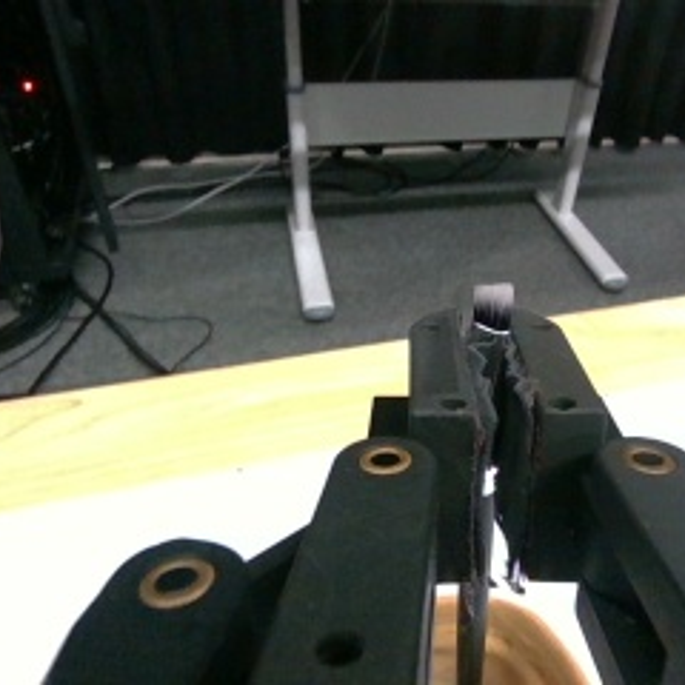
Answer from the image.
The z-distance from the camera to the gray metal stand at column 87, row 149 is 1.308 m.
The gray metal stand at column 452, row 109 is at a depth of 1.519 m.
